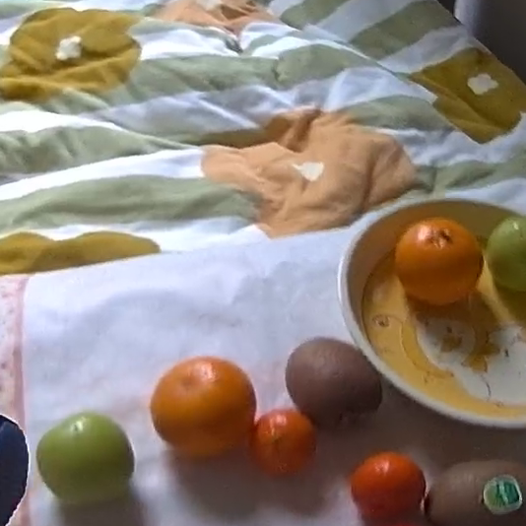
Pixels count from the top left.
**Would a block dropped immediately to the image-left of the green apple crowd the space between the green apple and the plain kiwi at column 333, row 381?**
yes

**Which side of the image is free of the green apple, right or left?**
left

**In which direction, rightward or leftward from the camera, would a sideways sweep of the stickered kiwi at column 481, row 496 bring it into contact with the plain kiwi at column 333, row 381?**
leftward

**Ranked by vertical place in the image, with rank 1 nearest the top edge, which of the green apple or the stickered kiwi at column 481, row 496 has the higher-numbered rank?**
the stickered kiwi

